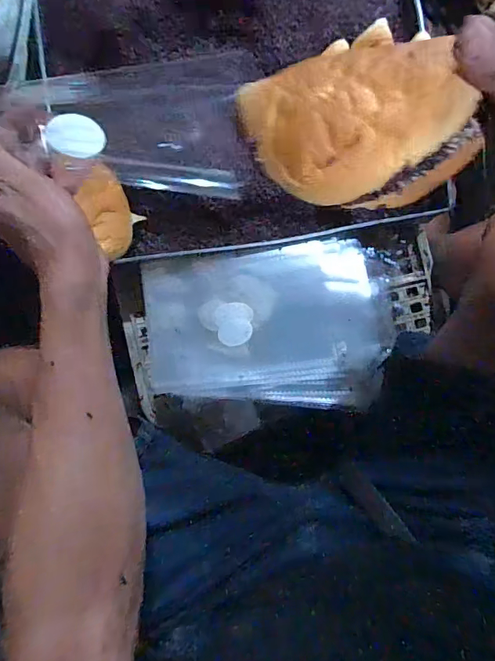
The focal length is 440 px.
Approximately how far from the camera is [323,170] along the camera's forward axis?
0.230 meters

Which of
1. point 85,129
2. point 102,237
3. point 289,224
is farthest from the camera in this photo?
point 289,224

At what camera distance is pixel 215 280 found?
50.5 cm

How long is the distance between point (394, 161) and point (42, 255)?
22.4 cm

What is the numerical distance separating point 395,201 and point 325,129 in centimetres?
6.2

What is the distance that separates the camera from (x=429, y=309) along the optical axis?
1.824ft

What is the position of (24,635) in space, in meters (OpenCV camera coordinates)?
(-0.120, 0.164, 0.257)

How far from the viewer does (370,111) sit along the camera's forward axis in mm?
218

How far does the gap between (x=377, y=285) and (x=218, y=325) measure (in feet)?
0.625

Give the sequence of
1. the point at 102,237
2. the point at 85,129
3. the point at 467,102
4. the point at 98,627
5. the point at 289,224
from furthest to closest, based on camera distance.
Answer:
the point at 289,224
the point at 102,237
the point at 85,129
the point at 98,627
the point at 467,102

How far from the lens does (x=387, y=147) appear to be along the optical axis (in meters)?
0.219

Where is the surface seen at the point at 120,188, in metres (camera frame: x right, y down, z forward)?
(-0.142, -0.162, 0.502)

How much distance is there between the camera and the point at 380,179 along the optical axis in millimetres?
226

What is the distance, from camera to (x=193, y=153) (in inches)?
20.36

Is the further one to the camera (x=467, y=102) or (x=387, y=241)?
(x=387, y=241)

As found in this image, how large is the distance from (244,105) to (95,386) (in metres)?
0.202

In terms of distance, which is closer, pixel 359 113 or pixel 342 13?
pixel 359 113

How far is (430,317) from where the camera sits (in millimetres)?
554

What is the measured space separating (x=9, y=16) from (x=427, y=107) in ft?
1.621

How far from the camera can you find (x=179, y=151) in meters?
0.515

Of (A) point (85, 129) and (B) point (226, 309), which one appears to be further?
(B) point (226, 309)

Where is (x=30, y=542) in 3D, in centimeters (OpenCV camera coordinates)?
(-12.7, 12.3, 27.6)
